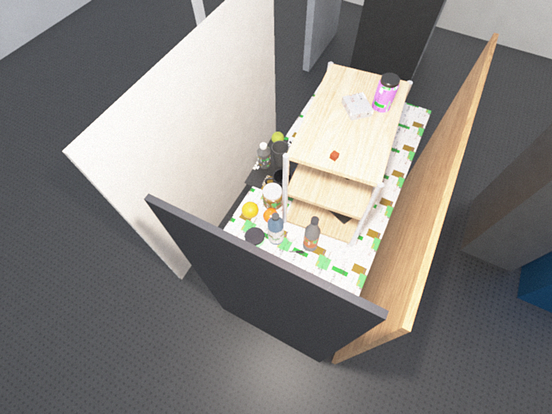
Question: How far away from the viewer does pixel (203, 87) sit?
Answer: 1.40 m

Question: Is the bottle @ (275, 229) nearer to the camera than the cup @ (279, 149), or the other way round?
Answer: The bottle

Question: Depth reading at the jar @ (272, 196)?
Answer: 1.33 m

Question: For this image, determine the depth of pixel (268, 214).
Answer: 1.33 m

